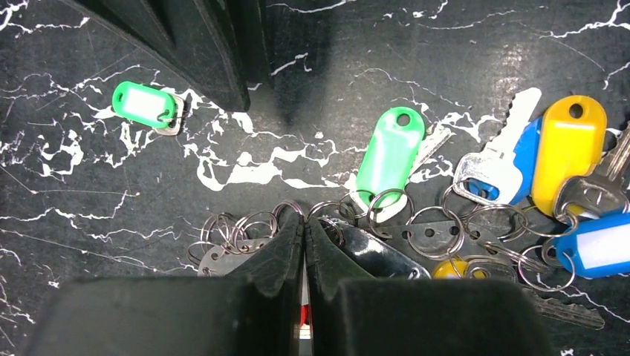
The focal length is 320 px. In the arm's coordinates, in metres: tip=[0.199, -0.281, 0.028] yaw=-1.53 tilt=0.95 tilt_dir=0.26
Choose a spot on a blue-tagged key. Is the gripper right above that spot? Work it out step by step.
Blue-tagged key: at (596, 246)
Going straight down, the gripper lands at: (312, 217)
Error right in the picture ~ 0.116 m
Error up in the picture ~ -0.009 m
Picture right, in the arm's axes = (cos(yaw), sin(yaw)) = (cos(-1.53), sin(-1.53)) = (0.041, -0.999)
Picture up, in the arm's axes = (-sin(yaw), cos(yaw)) = (0.999, 0.041)
Move = error right * picture right + error up * picture up = 0.116 * (0.041, -0.999) + (-0.009) * (0.999, 0.041) = (-0.004, -0.116) m
Target = tip + move = (0.199, -0.281) + (-0.004, -0.116) = (0.195, -0.397) m
Length of the move = sqrt((-0.004)**2 + (-0.116)**2) = 0.116 m
Lined up (within 0.02 m)? 0.116 >= 0.02, so no
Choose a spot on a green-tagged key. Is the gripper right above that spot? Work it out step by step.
Green-tagged key: at (399, 131)
Going straight down, the gripper lands at: (312, 217)
Error right in the picture ~ 0.044 m
Error up in the picture ~ 0.040 m
Picture right, in the arm's axes = (cos(yaw), sin(yaw)) = (cos(-1.53), sin(-1.53)) = (0.041, -0.999)
Picture up, in the arm's axes = (-sin(yaw), cos(yaw)) = (0.999, 0.041)
Move = error right * picture right + error up * picture up = 0.044 * (0.041, -0.999) + 0.040 * (0.999, 0.041) = (0.042, -0.042) m
Target = tip + move = (0.199, -0.281) + (0.042, -0.042) = (0.241, -0.323) m
Length of the move = sqrt(0.042**2 + (-0.042)**2) = 0.059 m
Lined up (within 0.02 m)? 0.059 >= 0.02, so no
